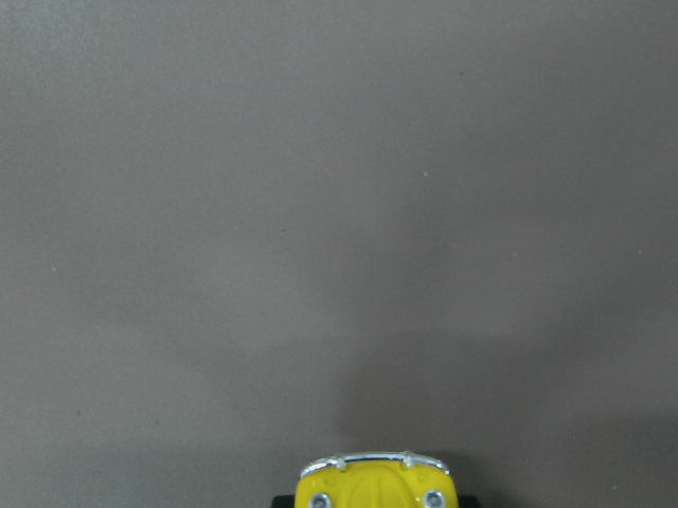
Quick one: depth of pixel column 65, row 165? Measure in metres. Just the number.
0.162
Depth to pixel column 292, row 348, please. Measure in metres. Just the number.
0.168
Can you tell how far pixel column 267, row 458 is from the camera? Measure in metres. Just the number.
0.172
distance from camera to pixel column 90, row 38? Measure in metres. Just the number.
0.158
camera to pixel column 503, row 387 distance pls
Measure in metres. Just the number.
0.169
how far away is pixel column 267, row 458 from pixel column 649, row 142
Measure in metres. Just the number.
0.167
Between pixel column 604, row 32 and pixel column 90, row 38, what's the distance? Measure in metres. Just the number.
0.165
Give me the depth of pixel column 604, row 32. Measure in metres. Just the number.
0.156
